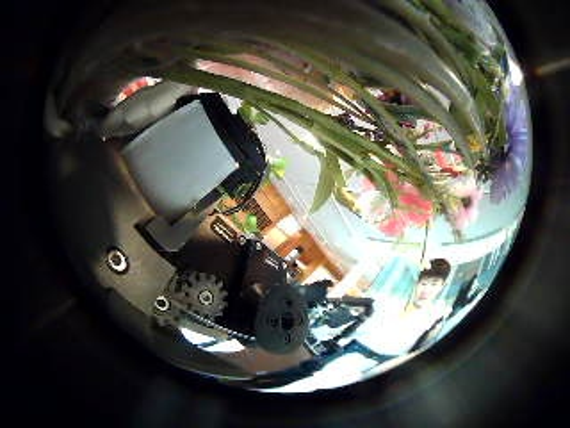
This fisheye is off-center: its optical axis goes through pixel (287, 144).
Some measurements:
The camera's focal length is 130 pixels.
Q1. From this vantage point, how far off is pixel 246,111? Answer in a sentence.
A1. In camera coordinates, pixel 246,111 has a depth of 1.52 m.

